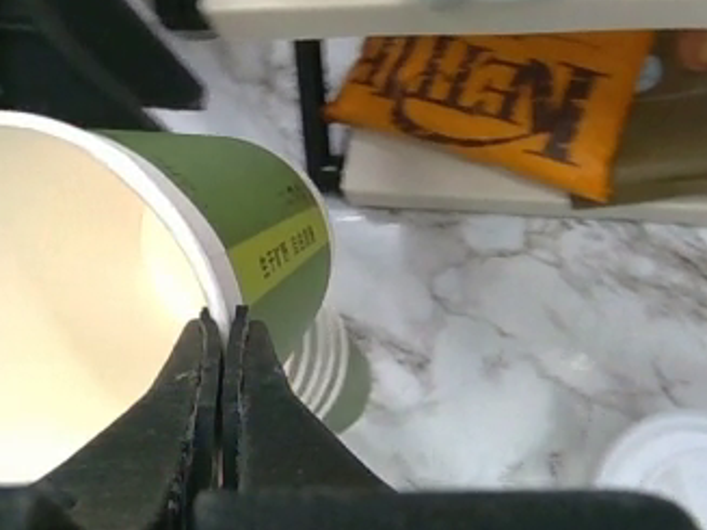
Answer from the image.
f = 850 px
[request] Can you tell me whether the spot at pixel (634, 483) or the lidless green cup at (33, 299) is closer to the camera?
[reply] lidless green cup at (33, 299)
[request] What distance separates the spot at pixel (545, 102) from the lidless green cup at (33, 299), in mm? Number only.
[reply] 329
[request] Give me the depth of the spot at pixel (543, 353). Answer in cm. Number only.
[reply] 48.4
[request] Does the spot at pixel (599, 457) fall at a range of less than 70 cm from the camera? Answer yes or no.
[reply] yes
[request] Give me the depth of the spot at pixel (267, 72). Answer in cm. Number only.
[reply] 57.9
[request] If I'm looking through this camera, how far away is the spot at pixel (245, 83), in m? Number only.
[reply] 0.582
